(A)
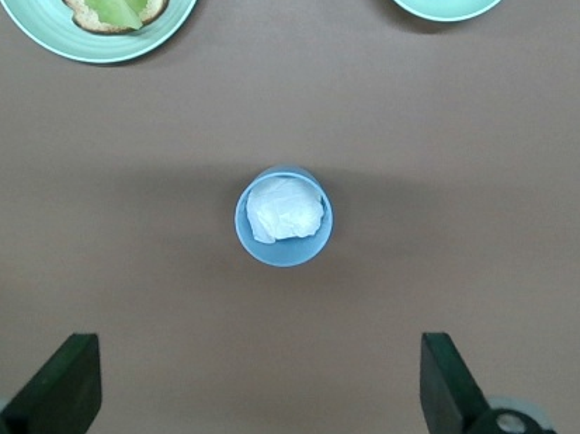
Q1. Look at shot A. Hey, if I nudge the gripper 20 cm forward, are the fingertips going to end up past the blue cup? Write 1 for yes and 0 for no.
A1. 0

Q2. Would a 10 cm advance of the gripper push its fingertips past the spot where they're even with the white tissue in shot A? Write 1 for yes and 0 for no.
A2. 0

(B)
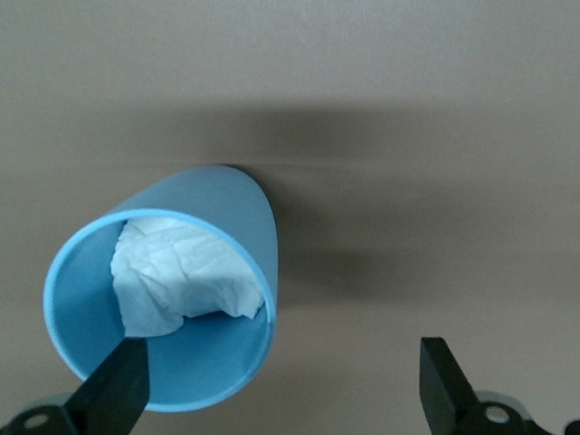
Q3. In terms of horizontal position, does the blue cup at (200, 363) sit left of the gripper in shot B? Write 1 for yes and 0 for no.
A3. 1

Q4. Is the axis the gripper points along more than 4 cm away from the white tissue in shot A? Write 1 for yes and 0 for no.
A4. 0

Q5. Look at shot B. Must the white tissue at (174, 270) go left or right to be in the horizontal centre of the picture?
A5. right

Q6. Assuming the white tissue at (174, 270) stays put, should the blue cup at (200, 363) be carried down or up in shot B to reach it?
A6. up

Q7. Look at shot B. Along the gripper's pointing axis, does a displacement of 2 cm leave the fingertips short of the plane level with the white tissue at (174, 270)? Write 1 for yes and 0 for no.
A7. 1

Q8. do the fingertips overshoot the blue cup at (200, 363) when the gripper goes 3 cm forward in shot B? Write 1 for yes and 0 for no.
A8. 1

